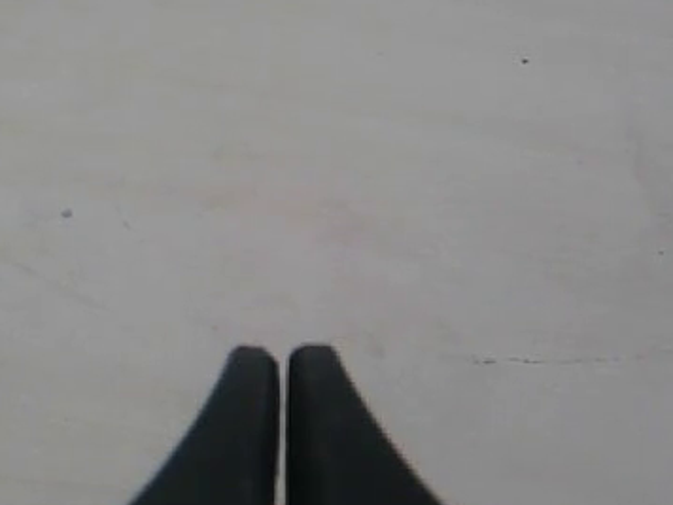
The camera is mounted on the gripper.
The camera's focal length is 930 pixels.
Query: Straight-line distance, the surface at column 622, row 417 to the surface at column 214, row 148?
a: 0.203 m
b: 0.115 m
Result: a
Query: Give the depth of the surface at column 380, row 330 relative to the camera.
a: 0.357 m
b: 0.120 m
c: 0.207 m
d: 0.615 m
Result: a
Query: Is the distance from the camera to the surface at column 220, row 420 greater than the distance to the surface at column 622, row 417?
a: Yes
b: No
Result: b
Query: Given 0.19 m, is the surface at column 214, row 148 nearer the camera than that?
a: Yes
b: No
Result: b
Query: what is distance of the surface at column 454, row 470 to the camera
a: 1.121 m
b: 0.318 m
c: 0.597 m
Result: b
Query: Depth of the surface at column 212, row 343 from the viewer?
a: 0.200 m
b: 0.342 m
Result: b
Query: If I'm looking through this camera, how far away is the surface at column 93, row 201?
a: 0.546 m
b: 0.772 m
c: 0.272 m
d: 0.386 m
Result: d
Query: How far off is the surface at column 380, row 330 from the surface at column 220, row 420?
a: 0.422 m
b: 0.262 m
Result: b
